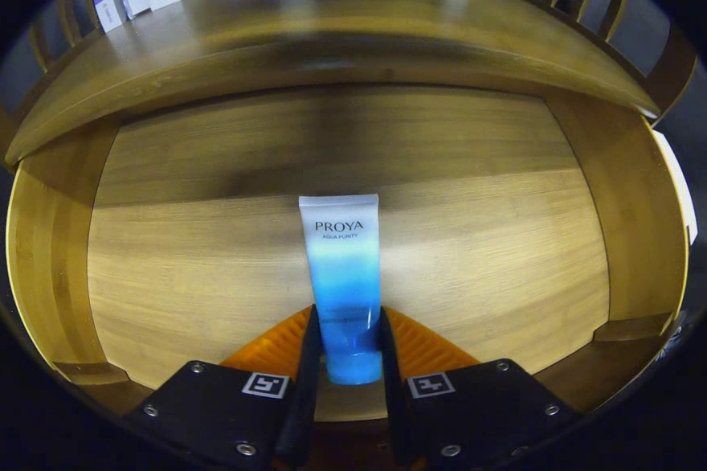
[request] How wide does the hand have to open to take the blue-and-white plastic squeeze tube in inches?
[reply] About 1.3 in.
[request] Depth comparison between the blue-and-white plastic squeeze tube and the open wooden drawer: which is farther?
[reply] The open wooden drawer.
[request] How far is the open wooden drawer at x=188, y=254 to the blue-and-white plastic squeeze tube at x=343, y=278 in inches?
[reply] About 4.4 in.
